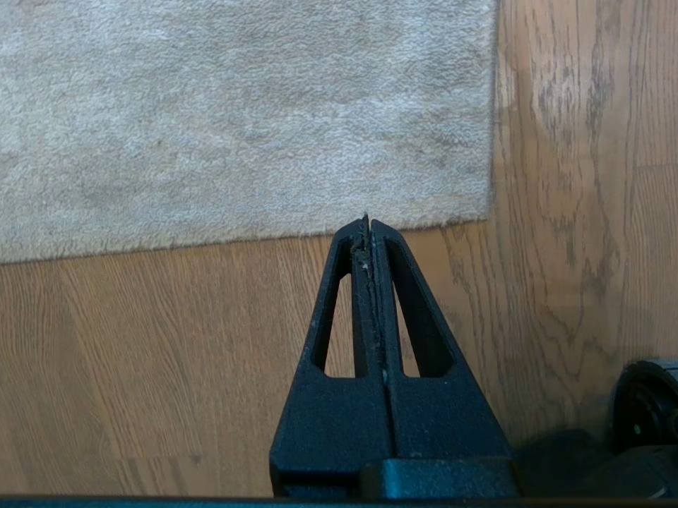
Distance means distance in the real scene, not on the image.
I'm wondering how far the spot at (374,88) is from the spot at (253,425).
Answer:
It's about 42.9 cm.
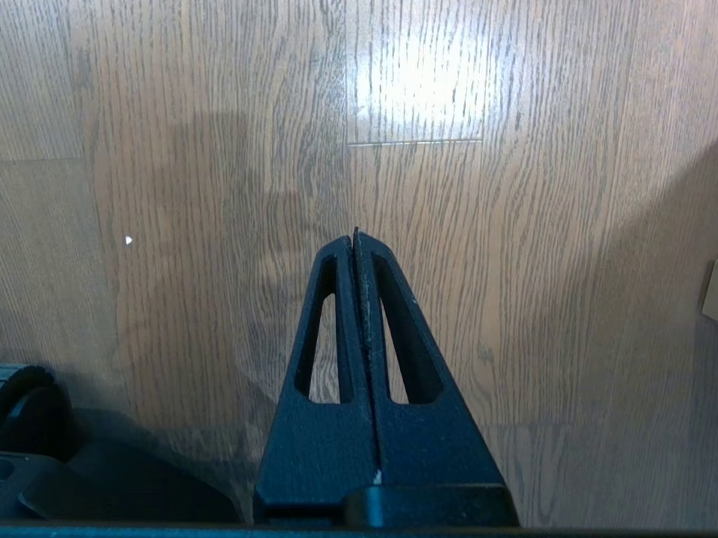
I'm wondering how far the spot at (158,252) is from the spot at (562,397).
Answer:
It's about 47.7 cm.
